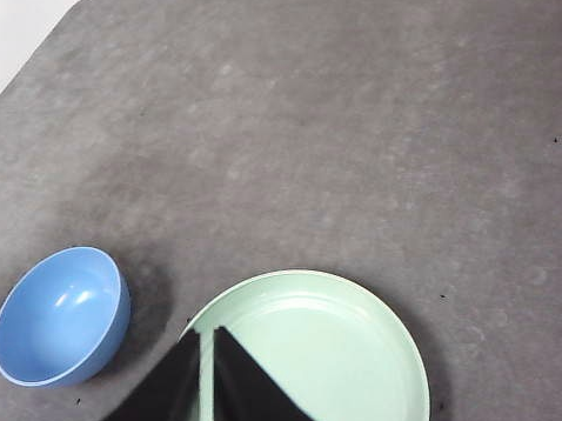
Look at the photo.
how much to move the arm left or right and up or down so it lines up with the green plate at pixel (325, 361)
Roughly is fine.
right 4 in and down 7 in
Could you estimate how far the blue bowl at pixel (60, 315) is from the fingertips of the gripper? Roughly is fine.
17 in
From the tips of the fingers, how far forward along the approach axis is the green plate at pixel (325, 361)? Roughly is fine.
9 in
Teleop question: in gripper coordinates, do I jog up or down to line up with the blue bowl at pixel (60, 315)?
down
